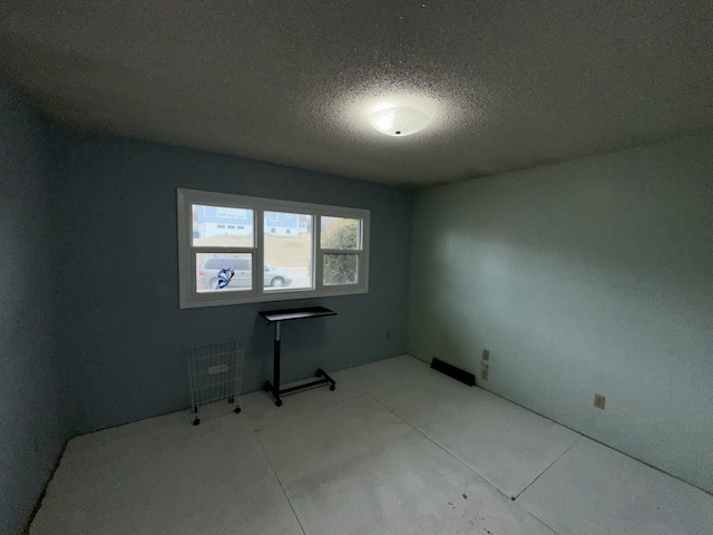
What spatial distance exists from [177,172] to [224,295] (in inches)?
47.1

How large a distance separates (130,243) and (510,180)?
11.9 ft

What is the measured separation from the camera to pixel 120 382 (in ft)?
7.75

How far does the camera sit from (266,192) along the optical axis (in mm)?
2877

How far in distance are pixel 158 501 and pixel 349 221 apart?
297cm

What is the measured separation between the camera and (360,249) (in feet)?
12.0

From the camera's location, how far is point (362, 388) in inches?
123

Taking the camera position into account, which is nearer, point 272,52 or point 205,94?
point 272,52

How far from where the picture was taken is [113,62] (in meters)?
1.29

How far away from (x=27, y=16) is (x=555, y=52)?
6.74ft

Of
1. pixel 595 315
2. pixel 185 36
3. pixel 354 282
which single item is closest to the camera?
pixel 185 36

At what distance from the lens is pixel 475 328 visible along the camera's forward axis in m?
3.27

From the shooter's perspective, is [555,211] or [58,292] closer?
[58,292]

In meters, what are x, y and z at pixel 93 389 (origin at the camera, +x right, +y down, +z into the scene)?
(-2.16, 1.00, 2.27)

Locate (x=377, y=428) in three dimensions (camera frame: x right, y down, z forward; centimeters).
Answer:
(18, 142, 244)

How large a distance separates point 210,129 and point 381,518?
9.20 feet

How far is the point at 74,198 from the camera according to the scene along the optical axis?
212cm

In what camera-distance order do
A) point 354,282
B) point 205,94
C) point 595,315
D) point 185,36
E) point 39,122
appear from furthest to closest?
point 354,282
point 595,315
point 39,122
point 205,94
point 185,36

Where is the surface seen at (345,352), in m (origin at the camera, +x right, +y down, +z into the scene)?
(-0.14, 1.10, 3.58)

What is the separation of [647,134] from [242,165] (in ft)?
10.5

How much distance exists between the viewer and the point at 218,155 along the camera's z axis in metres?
2.62

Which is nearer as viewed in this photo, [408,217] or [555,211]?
[555,211]

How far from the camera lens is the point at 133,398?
2.42 m
